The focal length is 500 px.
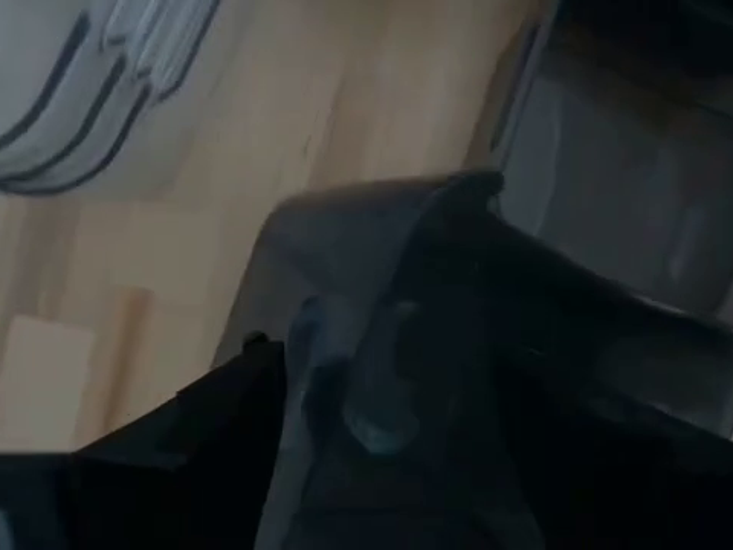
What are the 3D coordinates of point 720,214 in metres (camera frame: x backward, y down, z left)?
(-0.304, -0.037, -0.215)

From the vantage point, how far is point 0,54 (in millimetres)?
234

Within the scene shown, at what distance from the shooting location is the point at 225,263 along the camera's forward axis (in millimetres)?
259

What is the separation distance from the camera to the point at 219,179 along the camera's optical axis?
10.09 inches

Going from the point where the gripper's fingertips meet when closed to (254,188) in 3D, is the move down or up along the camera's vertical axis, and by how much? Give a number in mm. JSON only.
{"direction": "up", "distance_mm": 66}

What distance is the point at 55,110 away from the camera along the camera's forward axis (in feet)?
0.788

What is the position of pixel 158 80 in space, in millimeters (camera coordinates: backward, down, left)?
(-248, -99, 106)

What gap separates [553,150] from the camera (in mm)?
284

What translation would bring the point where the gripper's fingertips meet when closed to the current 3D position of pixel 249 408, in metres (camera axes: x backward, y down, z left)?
(0.034, 0.000, 0.025)

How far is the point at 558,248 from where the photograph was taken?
28.9cm

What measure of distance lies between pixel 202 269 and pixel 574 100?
22.8 cm

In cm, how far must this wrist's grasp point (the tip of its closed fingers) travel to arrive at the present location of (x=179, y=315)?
18.2

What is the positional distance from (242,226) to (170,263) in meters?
0.042

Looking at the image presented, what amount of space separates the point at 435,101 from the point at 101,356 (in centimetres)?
22.4

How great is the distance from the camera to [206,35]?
250 mm

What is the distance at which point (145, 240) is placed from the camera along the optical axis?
25.2 centimetres

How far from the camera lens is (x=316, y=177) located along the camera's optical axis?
265mm

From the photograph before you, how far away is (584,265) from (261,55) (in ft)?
0.705

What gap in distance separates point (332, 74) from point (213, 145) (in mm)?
73

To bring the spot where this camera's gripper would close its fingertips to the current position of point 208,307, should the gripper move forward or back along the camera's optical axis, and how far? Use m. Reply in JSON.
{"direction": "forward", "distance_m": 0.150}

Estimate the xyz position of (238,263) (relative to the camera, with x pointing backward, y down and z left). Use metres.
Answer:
(-0.261, -0.006, 0.068)

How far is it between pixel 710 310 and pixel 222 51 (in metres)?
0.323
